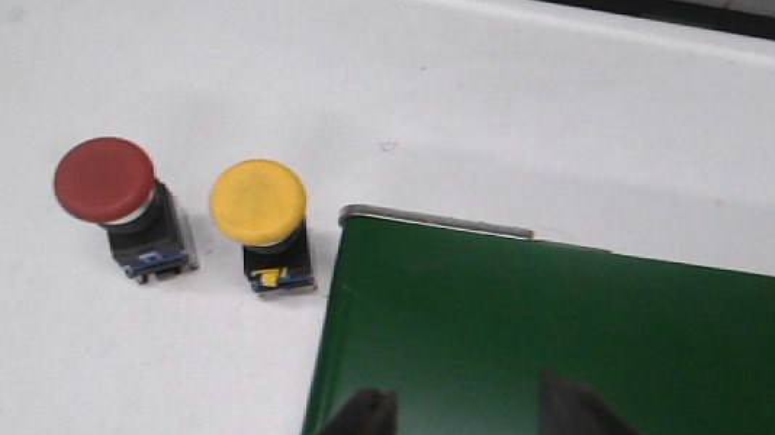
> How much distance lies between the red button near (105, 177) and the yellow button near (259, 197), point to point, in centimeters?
6.1 centimeters
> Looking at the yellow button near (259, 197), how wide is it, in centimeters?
3.7 centimeters
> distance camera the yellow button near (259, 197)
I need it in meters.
0.290 meters
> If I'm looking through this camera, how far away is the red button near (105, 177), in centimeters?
28.8 centimeters
